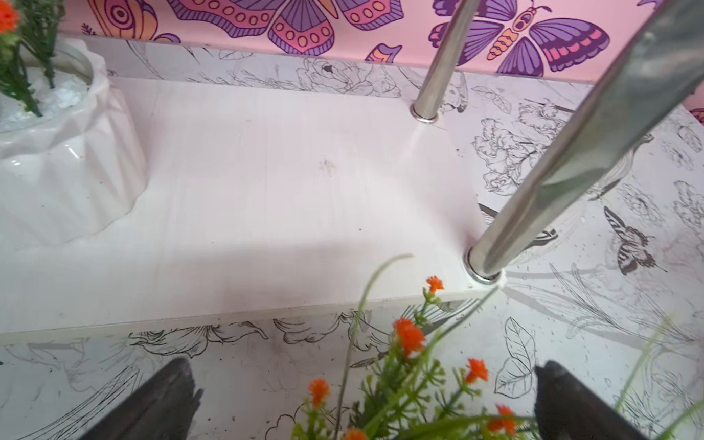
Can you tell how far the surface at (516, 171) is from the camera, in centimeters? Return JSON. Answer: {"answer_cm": 43.0}
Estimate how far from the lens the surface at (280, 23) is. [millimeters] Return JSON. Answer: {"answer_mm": 453}
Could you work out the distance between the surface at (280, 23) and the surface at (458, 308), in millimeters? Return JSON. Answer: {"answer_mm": 403}
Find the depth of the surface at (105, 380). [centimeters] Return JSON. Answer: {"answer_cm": 24.3}
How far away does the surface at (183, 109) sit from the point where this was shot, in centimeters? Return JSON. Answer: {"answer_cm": 28.7}
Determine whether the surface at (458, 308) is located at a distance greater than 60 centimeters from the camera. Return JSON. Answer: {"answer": false}
